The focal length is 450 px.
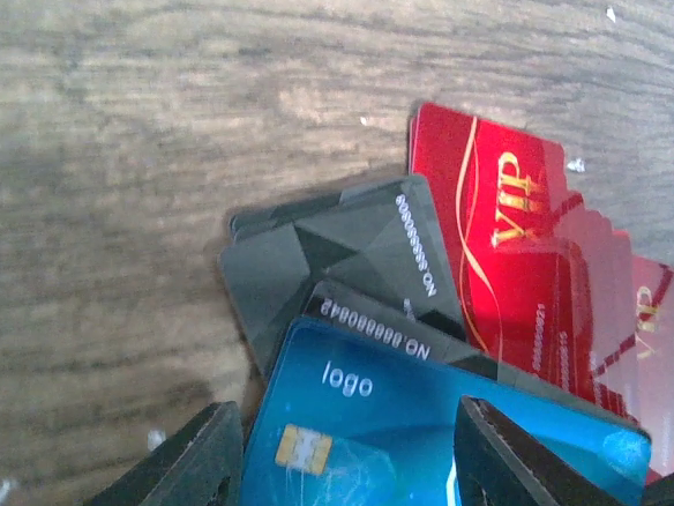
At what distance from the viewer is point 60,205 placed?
0.289 ft

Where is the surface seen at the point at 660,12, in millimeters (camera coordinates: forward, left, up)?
(211, -153, 114)

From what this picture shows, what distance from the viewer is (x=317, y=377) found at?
96 mm

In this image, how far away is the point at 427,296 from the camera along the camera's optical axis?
119 mm

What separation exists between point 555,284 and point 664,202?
0.101 m

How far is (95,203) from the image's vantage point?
9.1 centimetres

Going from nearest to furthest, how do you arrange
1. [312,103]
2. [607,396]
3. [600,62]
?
[312,103] → [607,396] → [600,62]

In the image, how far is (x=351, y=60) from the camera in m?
0.124

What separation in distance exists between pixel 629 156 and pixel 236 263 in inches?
6.87

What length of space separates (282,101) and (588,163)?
126 millimetres

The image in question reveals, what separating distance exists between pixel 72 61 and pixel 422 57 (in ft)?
0.306

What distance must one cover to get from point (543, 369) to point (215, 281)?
10.0cm

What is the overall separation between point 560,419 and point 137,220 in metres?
0.104

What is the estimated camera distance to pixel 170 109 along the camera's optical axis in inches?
3.93

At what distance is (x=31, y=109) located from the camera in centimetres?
8.7

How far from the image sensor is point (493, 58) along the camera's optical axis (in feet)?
0.497

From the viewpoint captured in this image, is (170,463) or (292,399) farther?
(292,399)

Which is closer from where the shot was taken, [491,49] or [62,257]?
[62,257]

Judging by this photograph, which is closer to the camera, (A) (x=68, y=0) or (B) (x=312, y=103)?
(A) (x=68, y=0)

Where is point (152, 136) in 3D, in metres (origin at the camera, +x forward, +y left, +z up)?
(0.097, 0.039, 0.025)

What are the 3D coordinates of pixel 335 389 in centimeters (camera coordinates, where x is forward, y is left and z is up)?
(9.6, 0.0, -2.9)

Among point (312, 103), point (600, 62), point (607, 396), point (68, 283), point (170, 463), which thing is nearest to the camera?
point (170, 463)

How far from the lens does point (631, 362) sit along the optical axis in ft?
0.519
